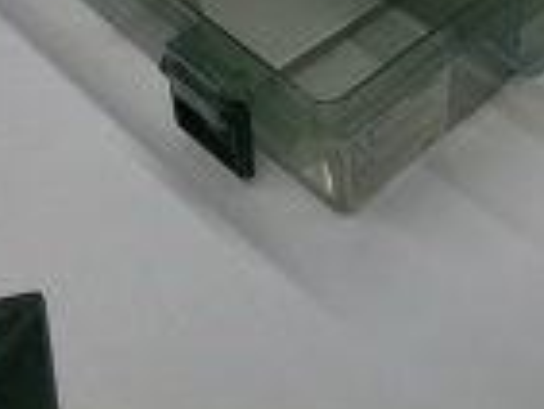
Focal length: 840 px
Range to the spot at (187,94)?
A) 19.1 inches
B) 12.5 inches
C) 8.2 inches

C

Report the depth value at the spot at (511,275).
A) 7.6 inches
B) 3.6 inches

A

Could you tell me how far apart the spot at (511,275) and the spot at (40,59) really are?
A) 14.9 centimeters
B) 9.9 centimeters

A

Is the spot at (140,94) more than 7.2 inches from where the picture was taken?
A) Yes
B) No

A

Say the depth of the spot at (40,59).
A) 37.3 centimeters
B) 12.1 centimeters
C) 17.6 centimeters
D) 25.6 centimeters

D

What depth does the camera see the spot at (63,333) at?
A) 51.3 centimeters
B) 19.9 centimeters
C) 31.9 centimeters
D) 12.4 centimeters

B

